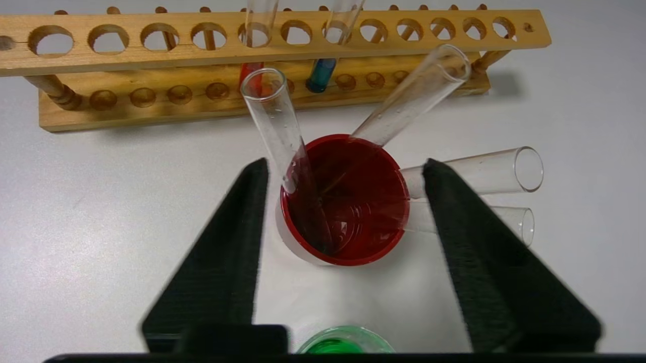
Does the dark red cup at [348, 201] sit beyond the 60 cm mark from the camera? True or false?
False
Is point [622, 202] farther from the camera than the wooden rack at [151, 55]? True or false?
True
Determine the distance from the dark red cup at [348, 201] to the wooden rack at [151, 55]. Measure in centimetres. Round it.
About 17 cm, straight-line.
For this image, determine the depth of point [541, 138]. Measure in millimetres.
That's 362 mm.
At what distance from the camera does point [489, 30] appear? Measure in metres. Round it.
Looks like 0.27 m.
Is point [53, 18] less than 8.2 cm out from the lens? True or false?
False
